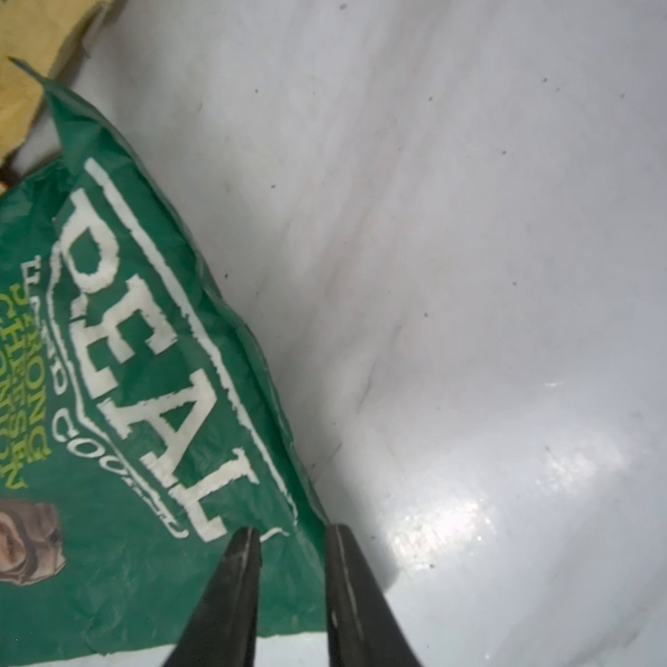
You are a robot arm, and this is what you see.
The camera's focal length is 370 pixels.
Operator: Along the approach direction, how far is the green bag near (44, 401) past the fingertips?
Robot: 0.053 metres
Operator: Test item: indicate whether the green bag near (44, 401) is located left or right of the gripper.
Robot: Left
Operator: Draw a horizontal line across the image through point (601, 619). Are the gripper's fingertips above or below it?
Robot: Above
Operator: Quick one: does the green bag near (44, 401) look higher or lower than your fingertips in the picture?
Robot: Higher
